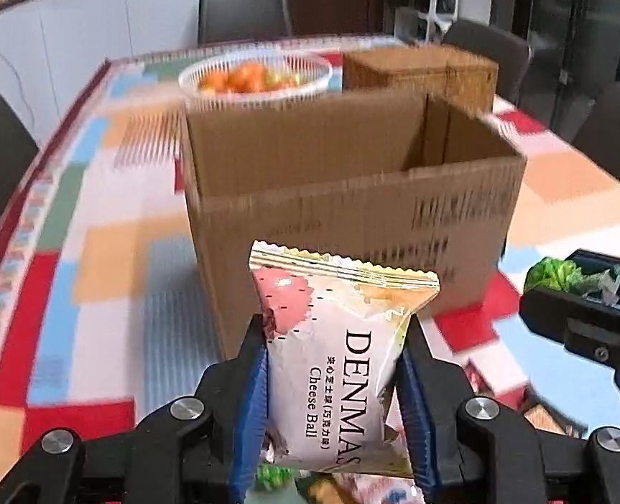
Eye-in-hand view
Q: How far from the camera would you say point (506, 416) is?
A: 7.2 cm
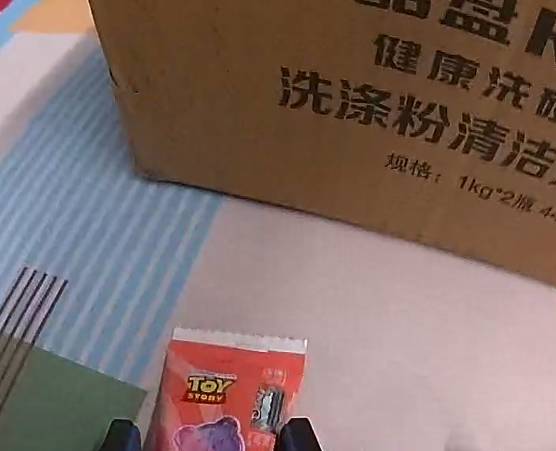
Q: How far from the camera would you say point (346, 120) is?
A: 12.5 cm
